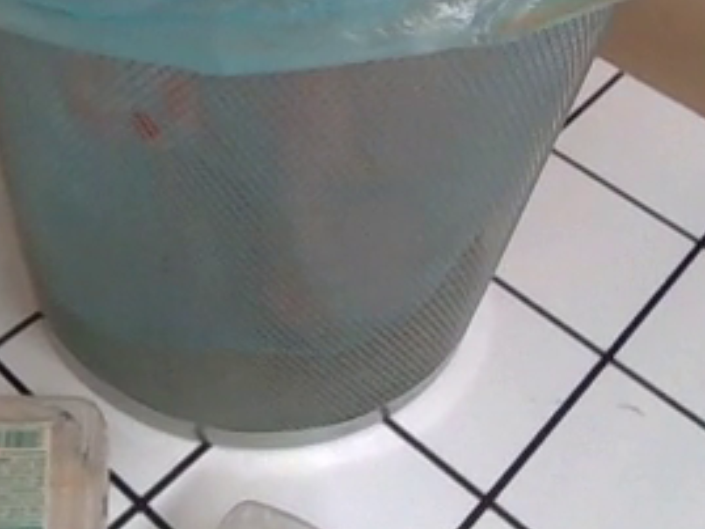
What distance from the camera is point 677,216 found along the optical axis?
560 mm

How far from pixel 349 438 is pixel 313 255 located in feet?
0.473

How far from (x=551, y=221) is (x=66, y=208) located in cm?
28.2

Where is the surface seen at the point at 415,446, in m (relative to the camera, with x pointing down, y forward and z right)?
(0.077, 0.452, 0.026)

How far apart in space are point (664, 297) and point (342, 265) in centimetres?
24.4

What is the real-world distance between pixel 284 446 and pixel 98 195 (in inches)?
6.25

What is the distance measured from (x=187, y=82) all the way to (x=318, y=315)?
0.395 feet

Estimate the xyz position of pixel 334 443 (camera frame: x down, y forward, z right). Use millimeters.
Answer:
(75, 448, -8)

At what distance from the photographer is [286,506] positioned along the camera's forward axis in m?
0.427

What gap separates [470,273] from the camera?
402 millimetres

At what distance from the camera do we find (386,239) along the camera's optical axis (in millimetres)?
333

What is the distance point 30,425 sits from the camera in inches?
14.49

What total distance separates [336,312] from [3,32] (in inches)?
5.76

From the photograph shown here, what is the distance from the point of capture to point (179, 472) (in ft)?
1.410

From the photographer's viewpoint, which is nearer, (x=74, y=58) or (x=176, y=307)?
(x=74, y=58)

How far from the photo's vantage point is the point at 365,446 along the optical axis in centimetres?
44.9

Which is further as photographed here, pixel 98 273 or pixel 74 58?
pixel 98 273

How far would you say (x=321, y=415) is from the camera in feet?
1.403

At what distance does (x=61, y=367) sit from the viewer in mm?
452

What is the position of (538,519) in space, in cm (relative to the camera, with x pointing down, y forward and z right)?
(10.4, 43.9, 7.6)
